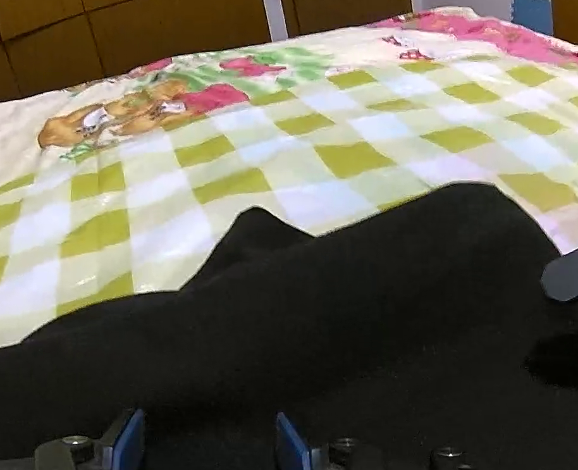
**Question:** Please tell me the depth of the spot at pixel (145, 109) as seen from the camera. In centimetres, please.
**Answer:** The spot at pixel (145, 109) sits about 69 cm away.

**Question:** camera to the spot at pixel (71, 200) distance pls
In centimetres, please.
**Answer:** 41 cm.

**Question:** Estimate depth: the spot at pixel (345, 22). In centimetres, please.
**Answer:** 265 cm, roughly.

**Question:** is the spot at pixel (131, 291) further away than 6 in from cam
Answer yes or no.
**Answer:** Yes

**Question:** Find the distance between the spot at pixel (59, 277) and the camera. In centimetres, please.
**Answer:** Maybe 30 cm.

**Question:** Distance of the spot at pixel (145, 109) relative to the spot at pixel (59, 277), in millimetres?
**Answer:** It's about 455 mm.

